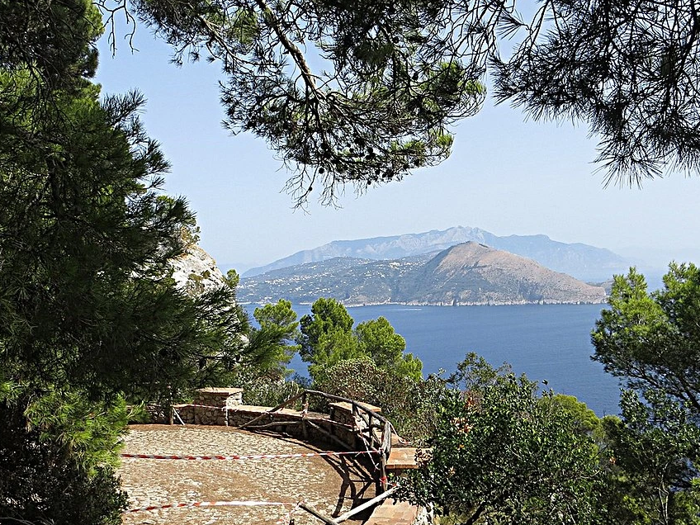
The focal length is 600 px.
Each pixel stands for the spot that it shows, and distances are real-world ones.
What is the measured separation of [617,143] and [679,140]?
317 millimetres

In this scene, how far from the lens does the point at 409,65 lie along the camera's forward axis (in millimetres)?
4123

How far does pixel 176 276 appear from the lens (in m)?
17.4

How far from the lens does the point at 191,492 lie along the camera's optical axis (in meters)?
7.61

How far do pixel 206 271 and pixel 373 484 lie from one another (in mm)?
11354

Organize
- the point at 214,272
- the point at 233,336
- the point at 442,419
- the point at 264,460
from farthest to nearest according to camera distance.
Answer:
the point at 214,272, the point at 264,460, the point at 442,419, the point at 233,336

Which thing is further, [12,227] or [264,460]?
[264,460]

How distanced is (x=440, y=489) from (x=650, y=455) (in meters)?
4.17

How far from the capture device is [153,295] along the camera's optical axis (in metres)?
3.58

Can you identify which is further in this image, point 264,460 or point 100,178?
point 264,460

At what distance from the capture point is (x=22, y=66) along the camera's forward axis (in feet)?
12.7

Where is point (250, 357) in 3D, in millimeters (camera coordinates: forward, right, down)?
(4165, -686, 664)

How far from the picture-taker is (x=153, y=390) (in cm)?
379

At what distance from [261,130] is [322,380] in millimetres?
8316

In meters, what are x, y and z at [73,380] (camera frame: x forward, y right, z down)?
(3.72, -1.69, 0.73)

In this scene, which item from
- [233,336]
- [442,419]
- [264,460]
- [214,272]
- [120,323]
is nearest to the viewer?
[120,323]

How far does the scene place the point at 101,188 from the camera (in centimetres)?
353

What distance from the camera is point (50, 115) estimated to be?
11.4 feet

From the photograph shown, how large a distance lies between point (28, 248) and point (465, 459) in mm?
3445

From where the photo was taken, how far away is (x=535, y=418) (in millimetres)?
5052

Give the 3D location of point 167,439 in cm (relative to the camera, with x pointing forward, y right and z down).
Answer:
(1024, -311, 303)

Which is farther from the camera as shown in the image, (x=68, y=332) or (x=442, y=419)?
(x=442, y=419)

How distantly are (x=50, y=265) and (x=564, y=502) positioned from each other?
4014 mm
